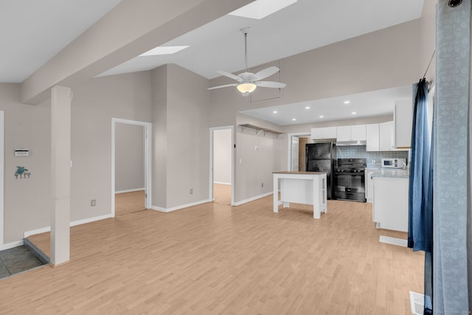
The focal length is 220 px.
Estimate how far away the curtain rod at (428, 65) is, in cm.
271.9
